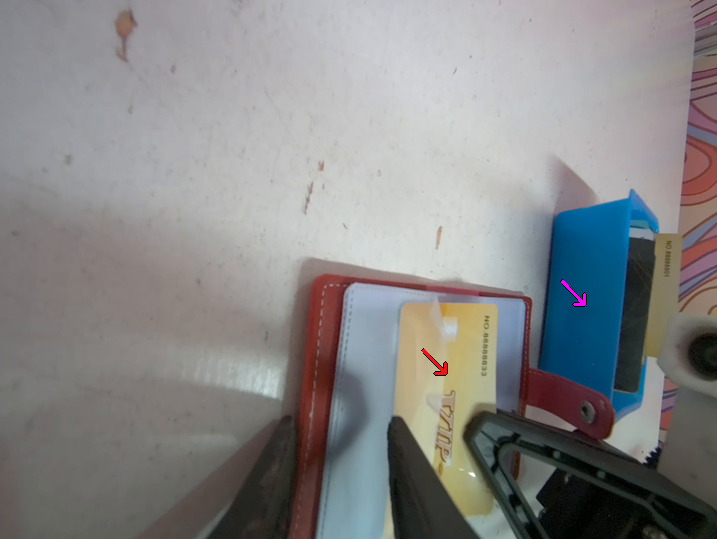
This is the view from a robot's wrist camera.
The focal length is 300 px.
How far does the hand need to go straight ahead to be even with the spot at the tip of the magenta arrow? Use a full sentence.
Looking down the gripper's axis, the fingertips are behind the spot at the tip of the magenta arrow by 95 mm.
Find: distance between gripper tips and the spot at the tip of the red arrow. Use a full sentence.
From the end effector fingertips to the spot at the tip of the red arrow it is 52 mm.
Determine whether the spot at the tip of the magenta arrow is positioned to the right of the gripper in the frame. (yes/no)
Yes.
